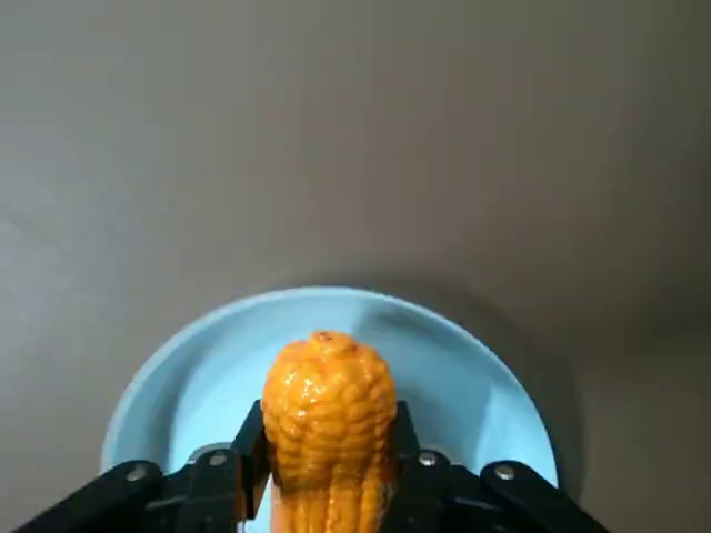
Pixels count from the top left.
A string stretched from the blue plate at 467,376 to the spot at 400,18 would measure 14 centimetres.
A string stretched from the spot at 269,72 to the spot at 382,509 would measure 16 centimetres.
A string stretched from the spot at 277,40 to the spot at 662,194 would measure 16 centimetres.
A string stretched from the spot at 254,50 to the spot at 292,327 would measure 11 centimetres.
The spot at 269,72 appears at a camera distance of 16 centimetres.
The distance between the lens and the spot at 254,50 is 16 centimetres.
